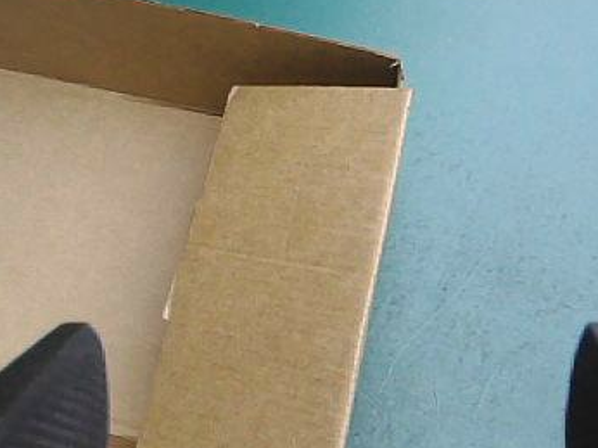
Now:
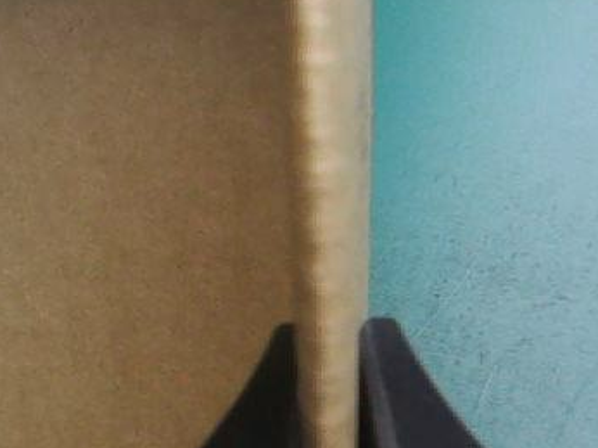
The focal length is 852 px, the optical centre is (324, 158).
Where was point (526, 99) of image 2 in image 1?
[543, 101]
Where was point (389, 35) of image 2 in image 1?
[411, 13]
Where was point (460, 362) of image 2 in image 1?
[464, 358]
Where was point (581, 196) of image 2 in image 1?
[590, 206]
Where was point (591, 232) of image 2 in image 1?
[597, 244]
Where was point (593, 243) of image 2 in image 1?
out of view
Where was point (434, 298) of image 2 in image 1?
[442, 291]
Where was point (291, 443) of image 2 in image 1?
on the gripper
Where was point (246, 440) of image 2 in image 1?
on the gripper
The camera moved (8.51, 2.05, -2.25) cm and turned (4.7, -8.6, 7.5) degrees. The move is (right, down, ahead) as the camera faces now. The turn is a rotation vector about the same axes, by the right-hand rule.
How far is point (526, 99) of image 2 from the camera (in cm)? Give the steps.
Same point in image 1: (543, 101)
Lens distortion: small
Corrected for the turn = (543, 101) rotated by (-4.7, 8.6, -7.5) degrees = (679, 132)
Shift in x = 679 - 526 = 153 px
Pixels from centre = 679 - 324 = 355 px
Depth = (focal length · move right - pixels from centre · move ahead) / shift = (852 · 8.51 - 355 · (-2.25)) / 153 = (7250.52 - (-798.75)) / 153 = 8049.27 / 153 = 52.6 cm
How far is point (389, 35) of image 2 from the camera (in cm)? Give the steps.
Same point in image 1: (411, 13)
Lens distortion: small
Corrected for the turn = (411, 13) rotated by (-4.7, 8.6, -7.5) degrees = (526, 63)
Shift in x = 526 - 389 = 137 px
Pixels from centre = 526 - 324 = 202 px
Depth = (focal length · move right - pixels from centre · move ahead) / shift = (852 · 8.51 - 202 · (-2.25)) / 137 = (7250.52 - (-454.5)) / 137 = 7705.02 / 137 = 56.2 cm
